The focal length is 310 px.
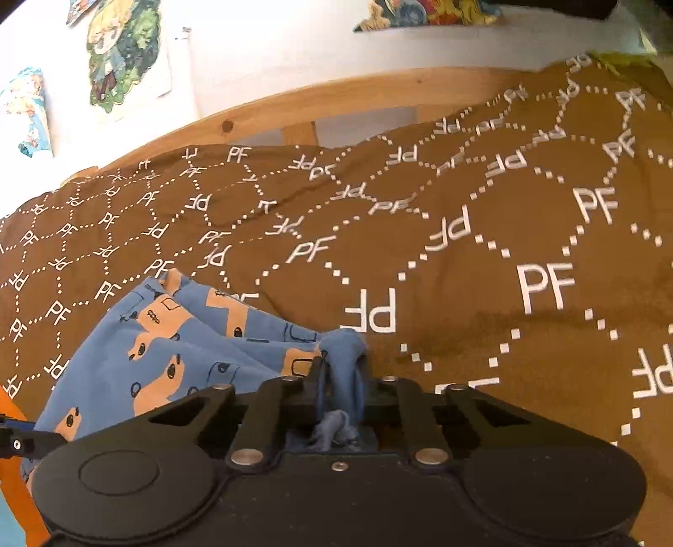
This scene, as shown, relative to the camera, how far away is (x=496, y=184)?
0.591 feet

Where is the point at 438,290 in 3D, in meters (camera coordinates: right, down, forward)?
(0.052, 0.000, 0.161)

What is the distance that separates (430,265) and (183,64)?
575mm

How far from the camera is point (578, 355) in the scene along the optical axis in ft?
0.359

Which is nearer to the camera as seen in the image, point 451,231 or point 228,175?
point 451,231

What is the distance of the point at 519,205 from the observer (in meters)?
0.162

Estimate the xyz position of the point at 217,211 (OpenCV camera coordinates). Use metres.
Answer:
(-0.146, -0.094, 0.351)

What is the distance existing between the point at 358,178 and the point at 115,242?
0.320 metres

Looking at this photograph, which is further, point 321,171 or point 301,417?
point 321,171

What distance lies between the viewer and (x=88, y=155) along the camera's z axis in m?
0.527

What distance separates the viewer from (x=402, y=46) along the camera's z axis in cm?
36.4

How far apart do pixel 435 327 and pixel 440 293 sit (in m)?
0.019

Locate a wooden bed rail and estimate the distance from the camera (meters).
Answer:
(337, 101), 0.372 meters

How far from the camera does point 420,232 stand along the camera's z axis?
0.196 metres

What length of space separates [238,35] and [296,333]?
0.520 meters

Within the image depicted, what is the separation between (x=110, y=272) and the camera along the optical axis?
298 mm

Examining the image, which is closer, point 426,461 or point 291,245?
point 426,461

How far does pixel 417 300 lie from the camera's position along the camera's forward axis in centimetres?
16.4

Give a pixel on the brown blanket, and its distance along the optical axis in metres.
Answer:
(484,253), 0.155 metres
